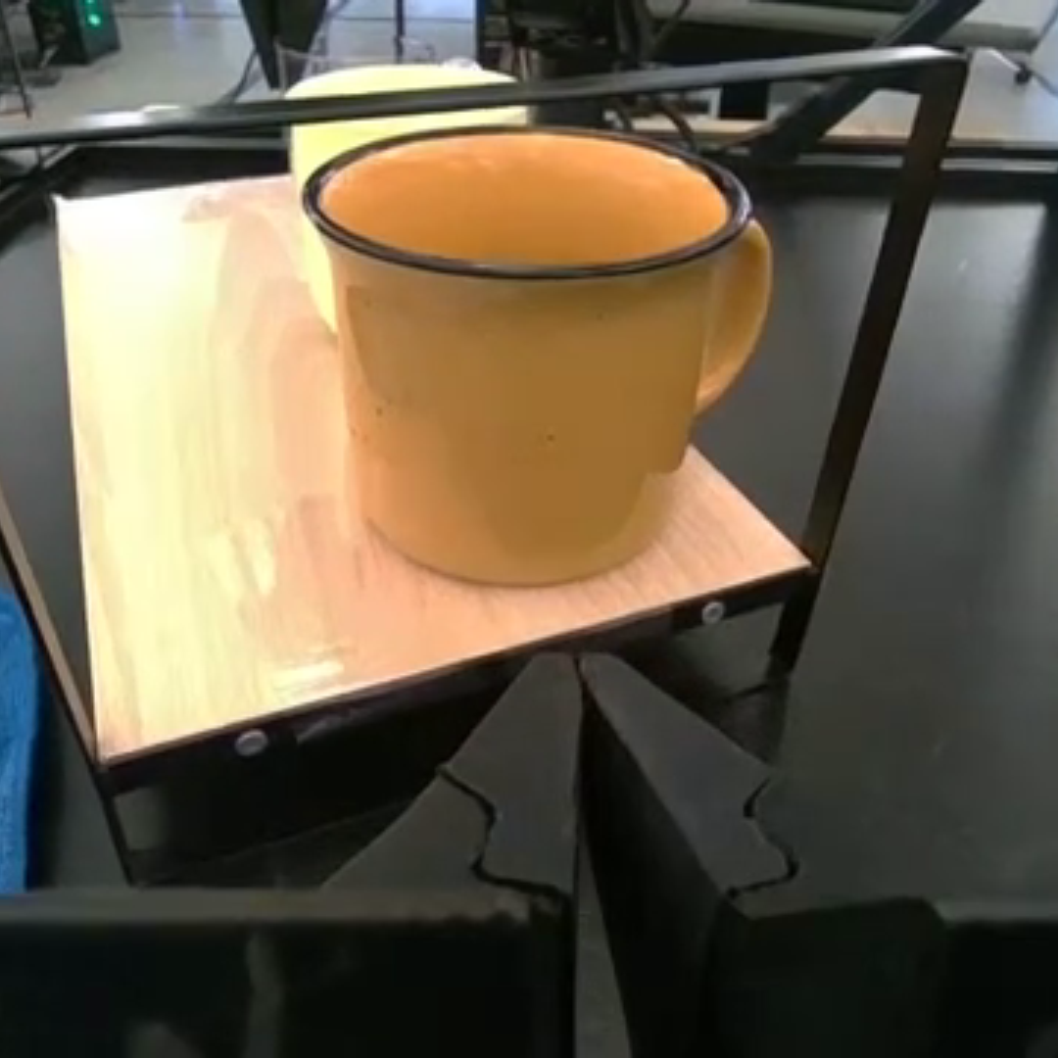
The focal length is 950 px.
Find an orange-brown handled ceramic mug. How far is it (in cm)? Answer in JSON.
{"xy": [527, 392], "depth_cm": 22.4}
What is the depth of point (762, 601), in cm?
27.7
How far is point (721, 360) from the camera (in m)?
0.303
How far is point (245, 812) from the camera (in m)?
0.265
